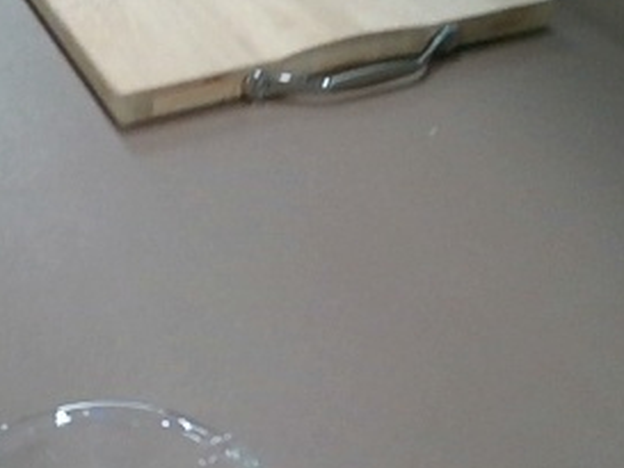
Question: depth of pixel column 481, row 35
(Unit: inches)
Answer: 18.2 inches

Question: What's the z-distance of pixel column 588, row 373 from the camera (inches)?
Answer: 11.7 inches

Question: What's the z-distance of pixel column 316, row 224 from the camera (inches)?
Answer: 13.6 inches

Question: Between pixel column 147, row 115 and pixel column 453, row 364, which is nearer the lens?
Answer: Pixel column 453, row 364

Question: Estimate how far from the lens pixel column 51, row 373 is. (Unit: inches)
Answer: 10.8 inches

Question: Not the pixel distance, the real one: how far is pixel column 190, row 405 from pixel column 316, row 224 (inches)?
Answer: 4.0 inches

